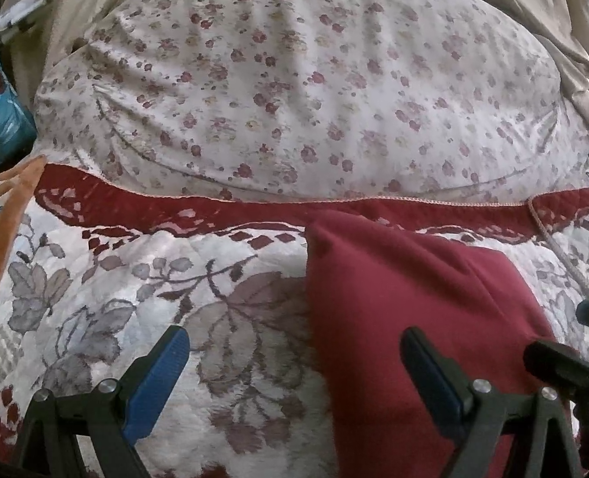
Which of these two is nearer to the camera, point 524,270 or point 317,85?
point 524,270

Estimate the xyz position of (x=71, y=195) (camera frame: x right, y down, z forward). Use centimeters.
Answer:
(-38.8, -8.2, 34.8)

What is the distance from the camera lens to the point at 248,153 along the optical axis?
437mm

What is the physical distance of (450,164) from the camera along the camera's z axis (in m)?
0.434

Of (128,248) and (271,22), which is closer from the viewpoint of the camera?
(128,248)

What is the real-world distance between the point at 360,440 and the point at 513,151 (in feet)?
2.063

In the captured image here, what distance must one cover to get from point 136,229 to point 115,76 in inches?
14.75

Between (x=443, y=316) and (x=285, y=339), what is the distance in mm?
124

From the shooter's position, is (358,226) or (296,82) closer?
(358,226)

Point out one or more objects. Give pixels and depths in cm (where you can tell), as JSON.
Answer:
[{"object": "dark red garment", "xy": [409, 309], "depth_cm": 16.5}, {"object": "blue bag", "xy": [4, 124]}, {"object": "large floral pillow", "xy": [299, 89], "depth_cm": 41.7}]

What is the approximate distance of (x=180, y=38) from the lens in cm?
39.7

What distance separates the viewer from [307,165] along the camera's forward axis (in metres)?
0.441

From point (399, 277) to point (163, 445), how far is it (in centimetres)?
21.5

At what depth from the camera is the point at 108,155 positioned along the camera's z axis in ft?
1.424

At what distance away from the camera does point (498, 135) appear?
0.432m

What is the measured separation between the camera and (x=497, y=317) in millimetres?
151

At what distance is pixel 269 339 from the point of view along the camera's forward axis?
0.684ft

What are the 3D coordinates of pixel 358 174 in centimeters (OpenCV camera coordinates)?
(11.0, -11.1, 44.4)
